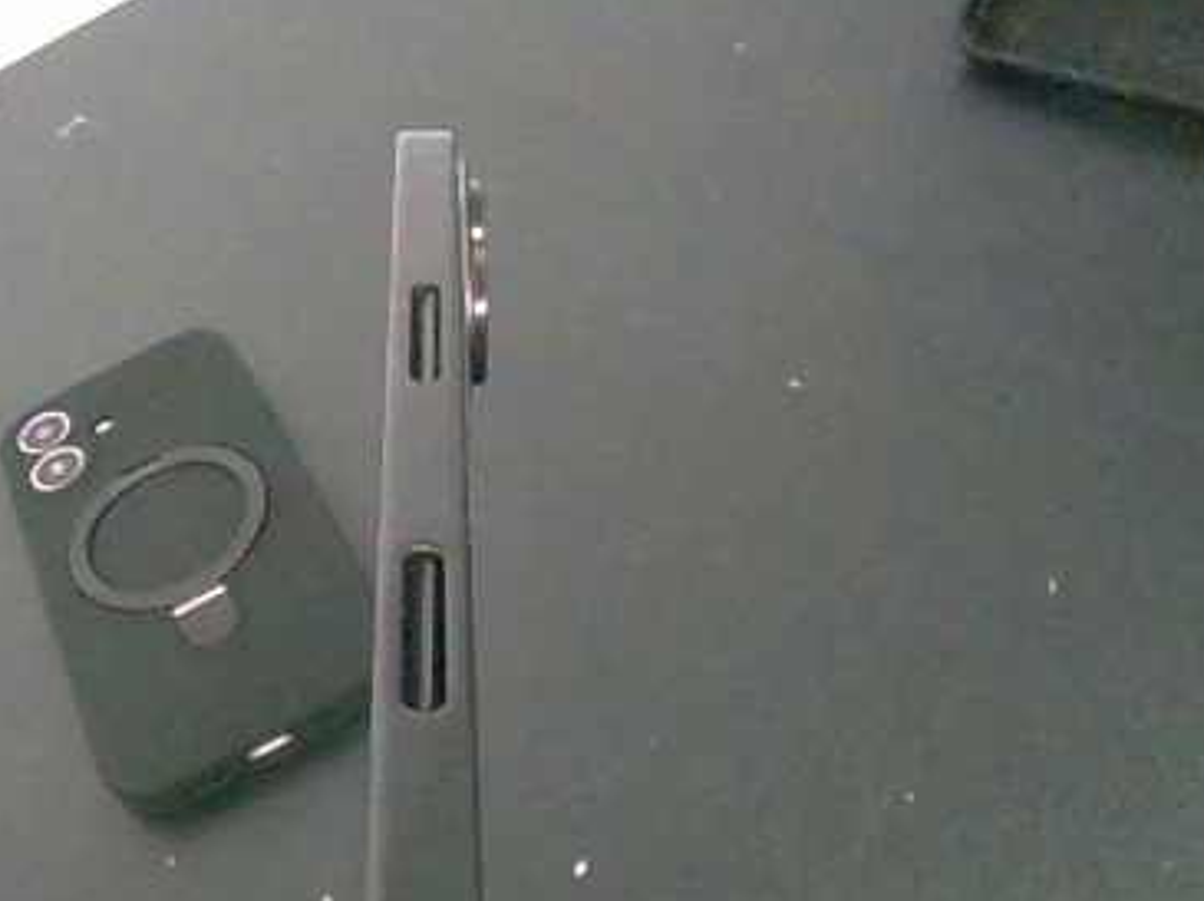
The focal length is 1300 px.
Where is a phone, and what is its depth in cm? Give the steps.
Position in the image: (209, 599)
Edges: (58, 637), (320, 506)
Span in pixels = √((320 − 58)² + (637 − 506)²) = 293 px
True span ≈ 7.3 cm
Distance from the camera = focal length × true span ÷ span in pixels = 1300 × 7.3 ÷ 293 = 32.4 cm
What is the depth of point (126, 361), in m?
0.384
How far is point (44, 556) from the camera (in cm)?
34.3
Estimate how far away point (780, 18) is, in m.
0.422
